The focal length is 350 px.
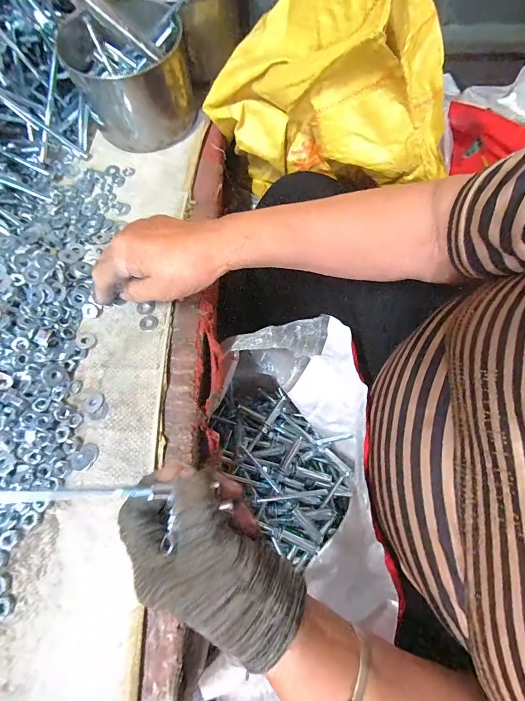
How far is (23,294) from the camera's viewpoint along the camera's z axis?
0.338m

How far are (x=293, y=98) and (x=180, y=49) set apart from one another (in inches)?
5.49

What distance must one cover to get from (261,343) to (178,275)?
0.135 metres

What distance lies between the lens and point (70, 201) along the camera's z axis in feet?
1.331

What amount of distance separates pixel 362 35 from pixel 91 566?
1.566 ft

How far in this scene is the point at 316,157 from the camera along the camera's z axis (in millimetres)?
449

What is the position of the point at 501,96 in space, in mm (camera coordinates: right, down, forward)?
(408, -435, 597)

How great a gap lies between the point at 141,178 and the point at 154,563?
399 mm

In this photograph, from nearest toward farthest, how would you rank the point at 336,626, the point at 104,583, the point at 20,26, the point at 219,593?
the point at 219,593, the point at 336,626, the point at 104,583, the point at 20,26

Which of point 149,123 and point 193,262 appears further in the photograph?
point 149,123

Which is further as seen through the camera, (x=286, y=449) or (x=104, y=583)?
(x=286, y=449)

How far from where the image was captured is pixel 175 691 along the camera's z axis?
254 mm

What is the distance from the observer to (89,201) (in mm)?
407

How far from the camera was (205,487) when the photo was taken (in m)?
0.234

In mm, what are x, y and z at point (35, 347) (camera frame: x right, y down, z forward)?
(-211, -3, 328)

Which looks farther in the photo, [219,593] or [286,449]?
[286,449]

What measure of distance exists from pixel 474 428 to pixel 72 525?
1.027 feet

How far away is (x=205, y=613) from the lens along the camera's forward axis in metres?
0.198

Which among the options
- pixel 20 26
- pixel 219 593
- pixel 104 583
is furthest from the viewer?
pixel 20 26

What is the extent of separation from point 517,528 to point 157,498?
8.31 inches

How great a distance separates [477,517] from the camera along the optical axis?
0.218 meters

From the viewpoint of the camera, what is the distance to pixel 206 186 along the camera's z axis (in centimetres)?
41.3

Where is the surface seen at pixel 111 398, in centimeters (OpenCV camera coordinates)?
(-14.1, 4.4, 33.0)
